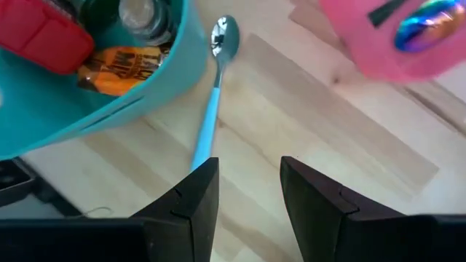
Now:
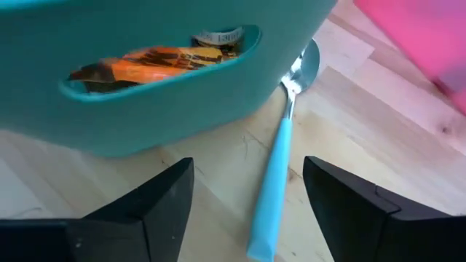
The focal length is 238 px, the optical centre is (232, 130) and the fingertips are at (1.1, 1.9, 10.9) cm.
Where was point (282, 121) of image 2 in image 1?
[213, 90]
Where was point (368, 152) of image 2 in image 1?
[274, 104]
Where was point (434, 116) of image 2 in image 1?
[330, 70]
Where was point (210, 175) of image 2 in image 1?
[172, 126]
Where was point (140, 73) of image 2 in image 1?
[111, 84]
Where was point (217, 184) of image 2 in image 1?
[176, 132]
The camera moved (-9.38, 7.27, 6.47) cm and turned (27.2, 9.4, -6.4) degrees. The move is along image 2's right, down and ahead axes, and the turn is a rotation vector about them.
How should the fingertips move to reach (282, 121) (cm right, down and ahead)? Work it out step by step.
Match in image 1: (213, 90)
Lens distortion: small
With the camera's turn undone = (213, 90) rotated by (-27.2, -9.4, 6.4) degrees = (169, 202)
Shift in x = 169 − 282 = -113 px
Pixels from centre = 169 − 232 = -63 px
Depth = (focal length × move right − pixels from centre × move ahead) / shift = (238 × (-9.38) − (-63) × 6.47) / (-113) = (-2232.44 − (-407.61)) / (-113) = -1824.83 / (-113) = 16.1 cm
Right of the camera = (x − centre x) × depth / focal length = (282 − 232) × 16.1 / 238 = 3.4 cm
Down from the camera = (y − centre y) × depth / focal length = (121 − 130) × 16.1 / 238 = -0.6 cm
From the fingertips = (right, down, depth) − fingertips = (3.4, -0.6, 16.1) − (1.1, 1.9, 10.9) = (2.3, -2.5, 5.2) cm
Would closing now pinch that exact spot? no
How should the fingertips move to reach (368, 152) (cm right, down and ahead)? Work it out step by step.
Match in image 1: (274, 104)
Lens distortion: small
With the camera's turn undone = (274, 104) rotated by (-27.2, -9.4, 6.4) degrees = (231, 224)
Shift in x = 231 − 368 = -137 px
Pixels from centre = 231 − 232 = -1 px
Depth = (focal length × move right − pixels from centre × move ahead) / shift = (238 × (-9.38) − (-1) × 6.47) / (-137) = (-2232.44 − (-6.47)) / (-137) = -2225.97 / (-137) = 16.2 cm
Right of the camera = (x − centre x) × depth / focal length = (368 − 232) × 16.2 / 238 = 9.3 cm
Down from the camera = (y − centre y) × depth / focal length = (152 − 130) × 16.2 / 238 = 1.5 cm
From the fingertips = (right, down, depth) − fingertips = (9.3, 1.5, 16.2) − (1.1, 1.9, 10.9) = (8.2, -0.4, 5.3) cm
Would closing now pinch that exact spot? no
